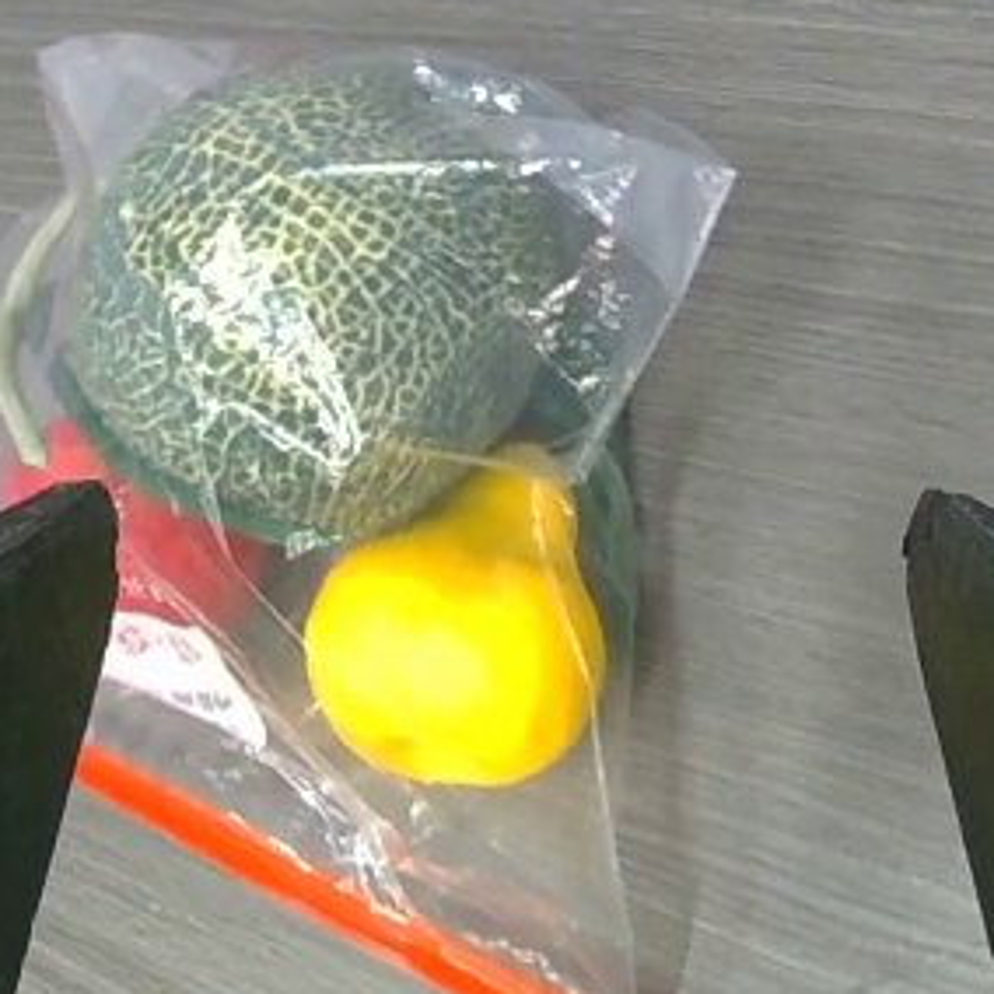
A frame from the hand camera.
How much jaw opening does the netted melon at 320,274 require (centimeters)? 12 centimeters
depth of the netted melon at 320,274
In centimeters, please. 29 centimeters
